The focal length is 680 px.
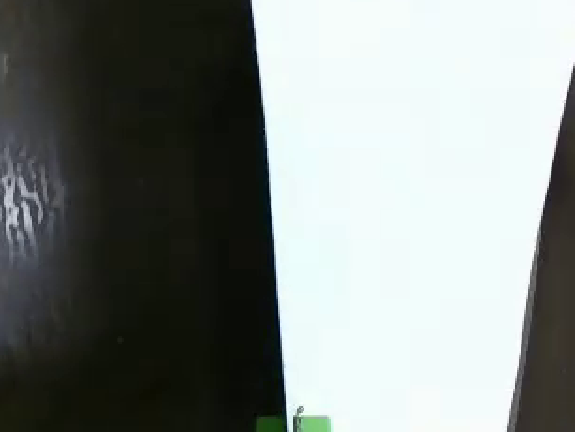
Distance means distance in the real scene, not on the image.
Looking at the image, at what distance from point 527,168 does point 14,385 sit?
18.8 centimetres

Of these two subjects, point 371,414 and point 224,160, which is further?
point 371,414

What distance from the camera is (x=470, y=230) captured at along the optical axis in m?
0.228

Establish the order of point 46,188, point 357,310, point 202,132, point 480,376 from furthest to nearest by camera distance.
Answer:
point 480,376 > point 357,310 > point 202,132 > point 46,188

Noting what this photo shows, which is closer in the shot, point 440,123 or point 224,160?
point 224,160

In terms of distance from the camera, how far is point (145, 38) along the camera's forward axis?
0.518 ft

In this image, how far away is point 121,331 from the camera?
0.542 ft

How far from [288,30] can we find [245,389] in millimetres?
103

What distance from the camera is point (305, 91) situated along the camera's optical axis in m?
0.167

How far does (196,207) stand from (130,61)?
42mm

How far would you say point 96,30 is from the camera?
0.150 m

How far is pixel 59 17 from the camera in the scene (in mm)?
143

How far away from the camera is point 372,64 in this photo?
186mm

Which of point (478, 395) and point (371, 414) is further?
point (478, 395)

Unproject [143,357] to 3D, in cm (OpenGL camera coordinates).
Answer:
(-3.7, -3.7, -17.1)

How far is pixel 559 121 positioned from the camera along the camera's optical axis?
0.260 metres

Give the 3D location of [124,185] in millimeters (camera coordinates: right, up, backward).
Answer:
(-39, 8, -161)

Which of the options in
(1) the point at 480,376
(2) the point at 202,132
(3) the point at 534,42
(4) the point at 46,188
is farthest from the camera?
(1) the point at 480,376

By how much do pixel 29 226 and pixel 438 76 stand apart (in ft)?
0.422

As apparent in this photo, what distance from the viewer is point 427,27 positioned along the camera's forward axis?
198 millimetres

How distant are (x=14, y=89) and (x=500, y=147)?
0.161 m

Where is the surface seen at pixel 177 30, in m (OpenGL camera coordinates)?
(-0.027, 0.046, -0.163)

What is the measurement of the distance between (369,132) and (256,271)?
0.050 meters
